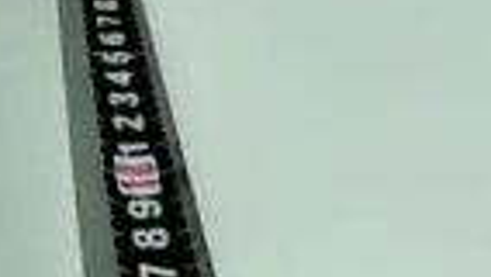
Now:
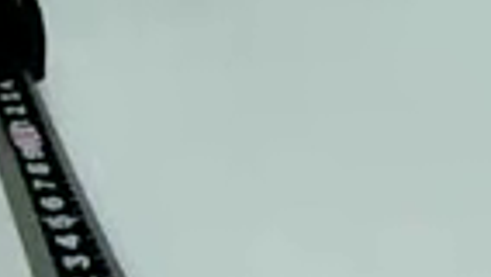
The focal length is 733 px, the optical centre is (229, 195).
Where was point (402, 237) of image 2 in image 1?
out of view
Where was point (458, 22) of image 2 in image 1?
out of view
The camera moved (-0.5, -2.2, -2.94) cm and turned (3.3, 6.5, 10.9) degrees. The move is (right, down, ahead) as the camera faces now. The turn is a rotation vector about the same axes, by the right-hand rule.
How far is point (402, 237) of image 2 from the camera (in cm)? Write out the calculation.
Match in image 1: out of view, so can't triangulate
Estimated depth: about 24.2 cm
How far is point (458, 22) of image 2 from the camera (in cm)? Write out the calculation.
Match in image 1: out of view, so can't triangulate
Estimated depth: about 34.5 cm
